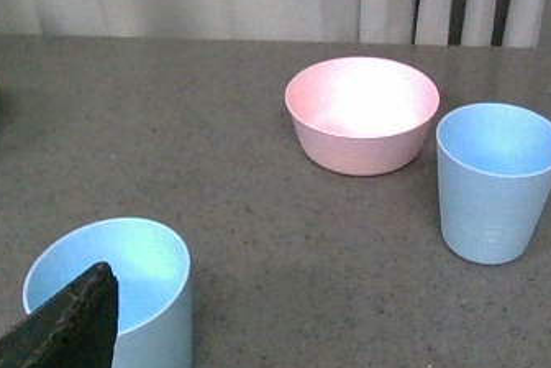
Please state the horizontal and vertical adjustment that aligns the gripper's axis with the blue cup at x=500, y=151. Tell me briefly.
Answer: The gripper should go 10 centimetres right and 16 centimetres down.
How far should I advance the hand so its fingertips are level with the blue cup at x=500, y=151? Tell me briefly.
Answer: Roughly 29 centimetres ahead of the tips.
